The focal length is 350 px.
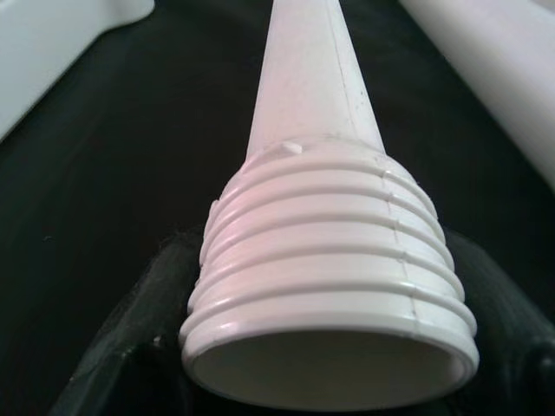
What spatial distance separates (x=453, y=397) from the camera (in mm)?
63

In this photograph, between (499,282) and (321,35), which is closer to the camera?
(499,282)

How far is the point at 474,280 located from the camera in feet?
0.210

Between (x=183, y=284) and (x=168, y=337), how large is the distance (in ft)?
0.034

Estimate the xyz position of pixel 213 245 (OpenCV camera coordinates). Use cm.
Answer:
(-1.1, 0.8, 6.2)

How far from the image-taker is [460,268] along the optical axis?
6.7 cm

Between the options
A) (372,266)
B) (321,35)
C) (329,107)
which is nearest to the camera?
(372,266)

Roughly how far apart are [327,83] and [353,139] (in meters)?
0.025

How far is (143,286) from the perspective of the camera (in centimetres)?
6.4

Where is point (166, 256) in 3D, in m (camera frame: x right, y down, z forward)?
(-0.022, 0.011, 0.070)

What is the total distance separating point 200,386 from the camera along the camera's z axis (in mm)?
63

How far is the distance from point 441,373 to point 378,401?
0.014 metres

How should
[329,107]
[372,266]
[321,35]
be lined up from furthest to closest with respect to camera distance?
[321,35] > [329,107] > [372,266]

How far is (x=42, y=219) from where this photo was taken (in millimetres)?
132

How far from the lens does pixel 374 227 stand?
0.055 meters

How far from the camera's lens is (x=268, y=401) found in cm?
6.8

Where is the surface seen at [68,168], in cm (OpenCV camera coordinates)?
(-8.9, -1.5, 15.0)

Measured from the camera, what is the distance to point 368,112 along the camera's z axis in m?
0.086

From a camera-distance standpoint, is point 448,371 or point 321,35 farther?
point 321,35

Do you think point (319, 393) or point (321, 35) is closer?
point (319, 393)

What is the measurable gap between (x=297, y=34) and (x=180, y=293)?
0.094m

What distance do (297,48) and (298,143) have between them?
0.181 ft
